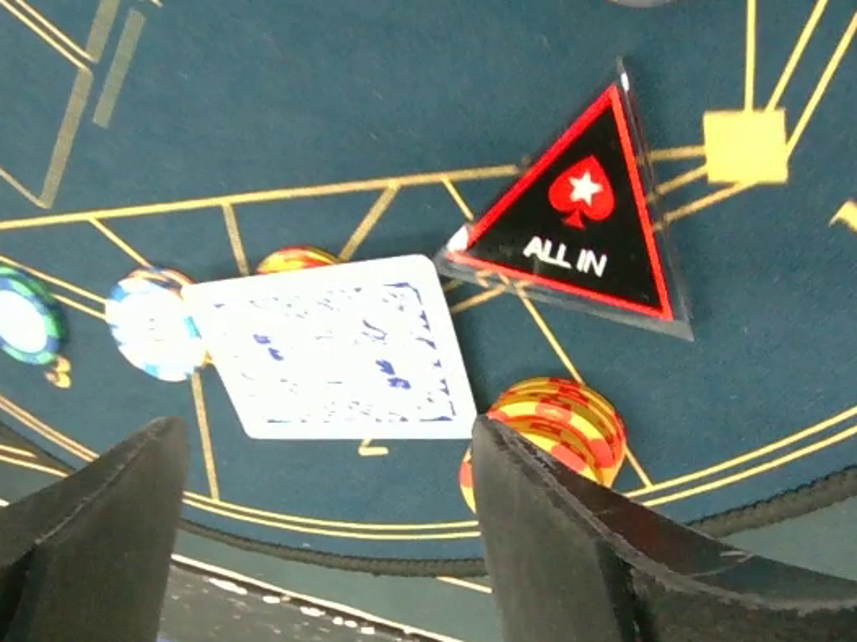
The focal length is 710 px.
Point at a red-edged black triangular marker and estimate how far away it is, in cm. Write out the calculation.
Pixel: (563, 239)
Edge pixels: (532, 164), (675, 306)
Span in pixels = sqrt((675 - 532)**2 + (306 - 164)**2) = 202 px
Actual span ~ 4.9 cm
Depth = focal length * actual span / span in pixels = 710 * 4.9 / 202 = 17.2 cm
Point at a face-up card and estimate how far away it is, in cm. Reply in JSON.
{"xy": [329, 338], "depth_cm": 22.3}
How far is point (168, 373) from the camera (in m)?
0.258
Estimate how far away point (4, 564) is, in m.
0.072
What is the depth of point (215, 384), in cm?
26.5
